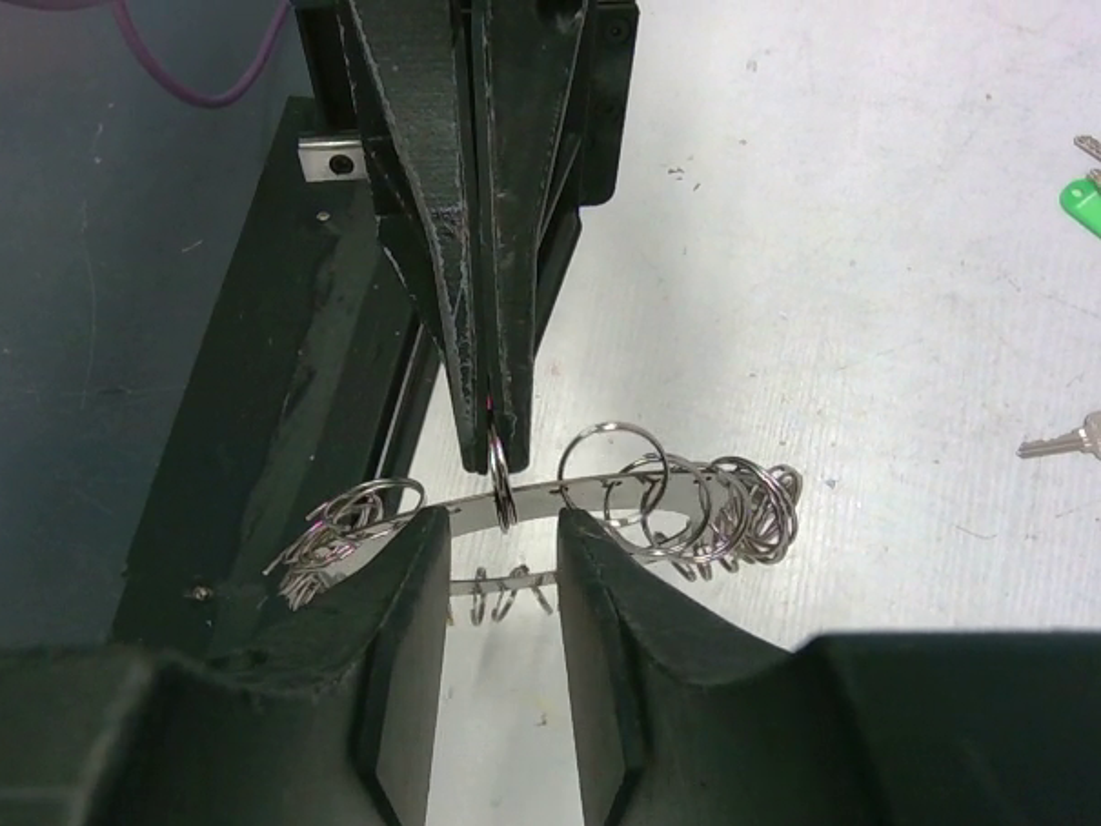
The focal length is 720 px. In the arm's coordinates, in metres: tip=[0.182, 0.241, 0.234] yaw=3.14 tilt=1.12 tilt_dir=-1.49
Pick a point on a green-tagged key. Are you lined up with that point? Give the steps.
Green-tagged key: at (1078, 199)
Going straight down, the gripper lands at: (586, 578)
Gap right in the image ≈ 0.265 m
Gap up in the image ≈ 0.193 m
Image right, in the arm's axes = (cos(yaw), sin(yaw)) = (cos(3.14), sin(3.14)) = (-1.000, 0.002)
Image up, in the arm's axes = (-sin(yaw), cos(yaw)) = (-0.002, -1.000)
Move = gap right × image right + gap up × image up = 0.265 × (-1.000, 0.002) + 0.193 × (-0.002, -1.000) = (-0.265, -0.192) m
New position = tip + move = (0.182, 0.241) + (-0.265, -0.192) = (-0.083, 0.049) m
Length of the move = √((-0.265)² + (-0.192)²) = 0.327 m
Lined up (within 0.02 m)? 0.327 ≥ 0.02, so no
